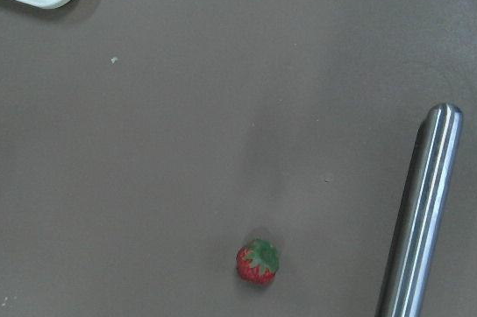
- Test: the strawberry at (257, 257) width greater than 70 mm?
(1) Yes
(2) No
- (2)
